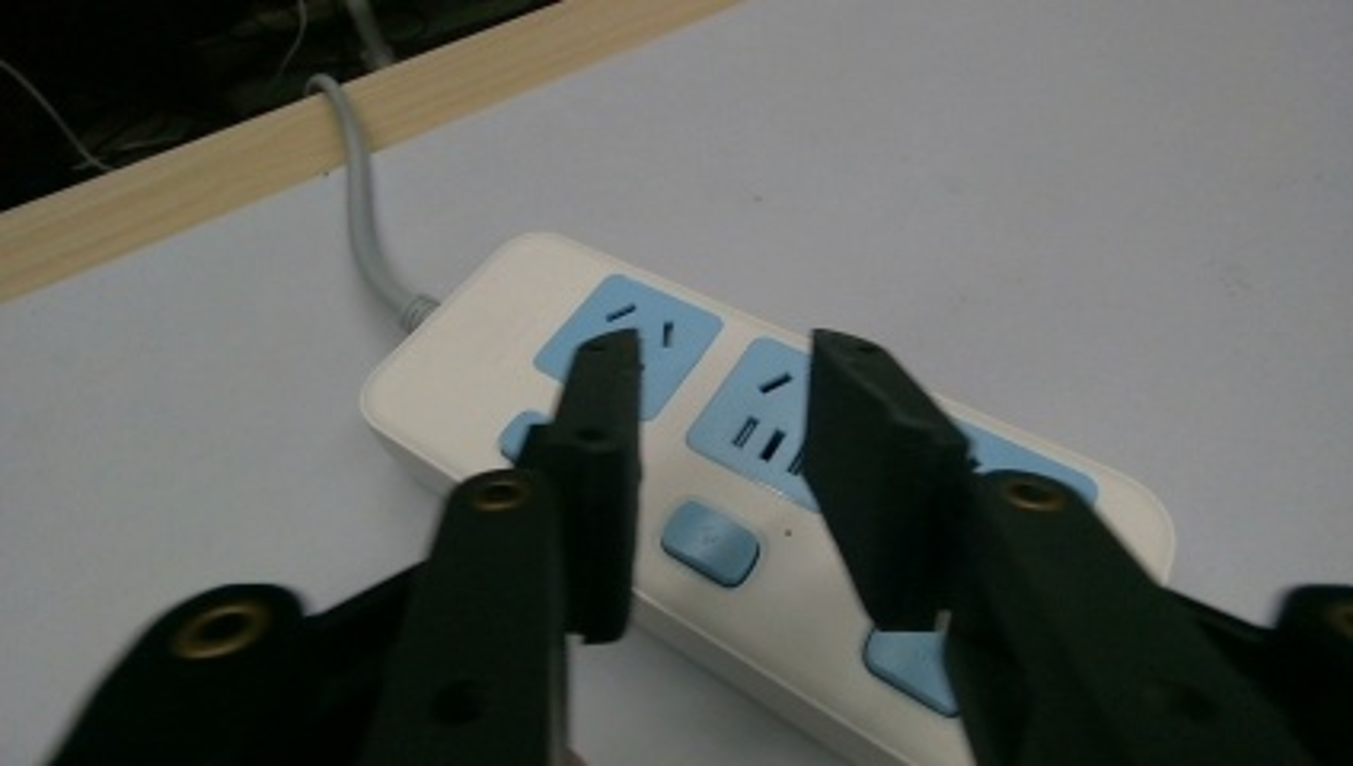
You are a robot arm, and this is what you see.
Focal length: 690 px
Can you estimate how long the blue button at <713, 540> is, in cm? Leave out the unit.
1.8
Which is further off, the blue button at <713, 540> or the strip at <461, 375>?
strip
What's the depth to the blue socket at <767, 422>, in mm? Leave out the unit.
147
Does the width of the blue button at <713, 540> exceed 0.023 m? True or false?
false
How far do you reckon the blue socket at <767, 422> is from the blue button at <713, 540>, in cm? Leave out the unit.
2.9
